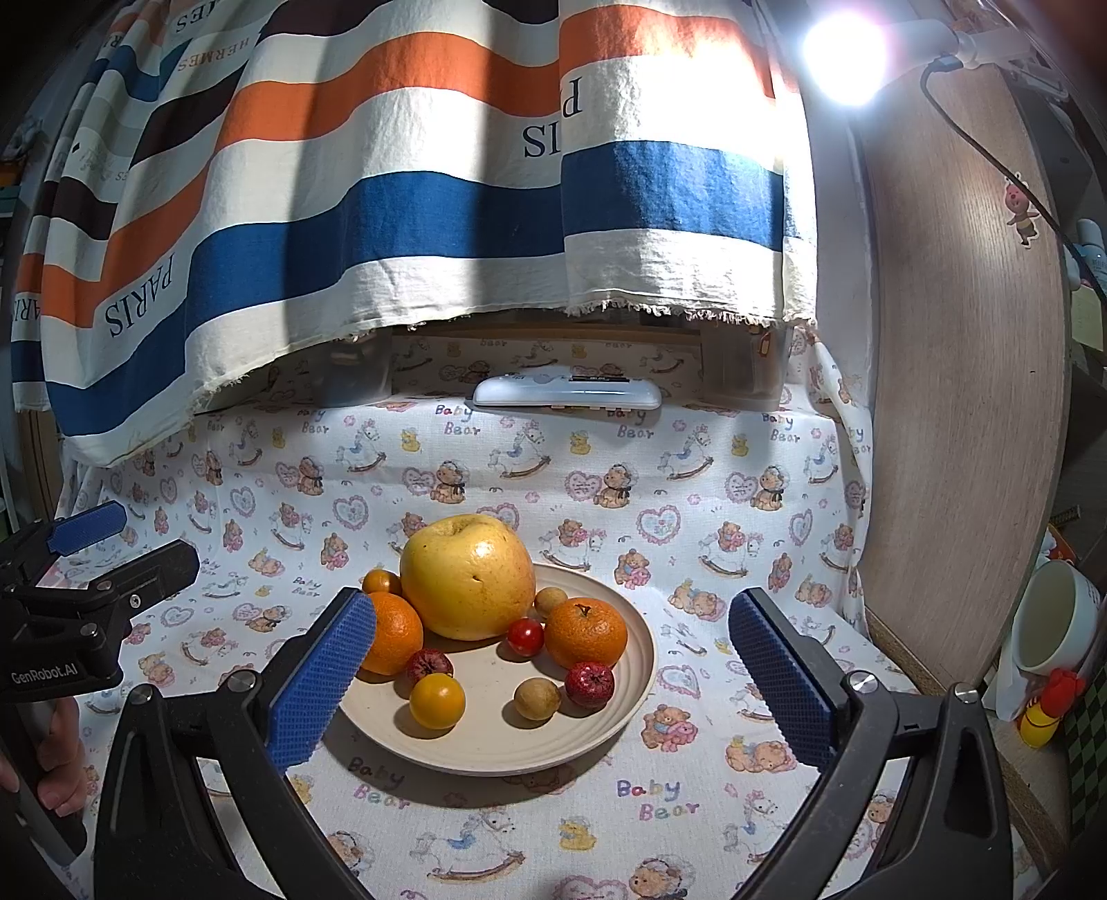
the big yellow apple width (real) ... 8.3 cm.
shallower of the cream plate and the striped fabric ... The cream plate.
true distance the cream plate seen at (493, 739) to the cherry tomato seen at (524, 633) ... 7.2 cm.
